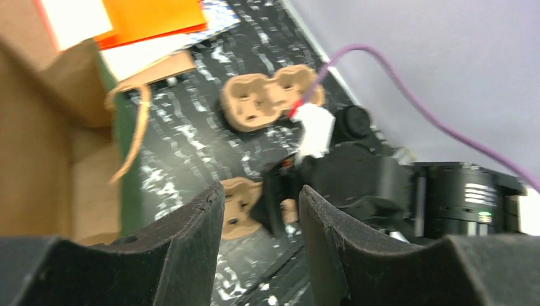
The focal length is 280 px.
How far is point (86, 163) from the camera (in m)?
0.466
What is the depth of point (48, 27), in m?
0.432
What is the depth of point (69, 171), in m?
0.436
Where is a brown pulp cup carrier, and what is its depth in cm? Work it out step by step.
Pixel: (259, 95)
Edges: (266, 75), (274, 122)
Size in pixels = √((274 - 266)² + (122 - 75)²) = 48 px
Physical size ≈ 9.7 cm
Distance = focal length · physical size / size in pixels = 280 · 9.7 / 48 = 56.6 cm
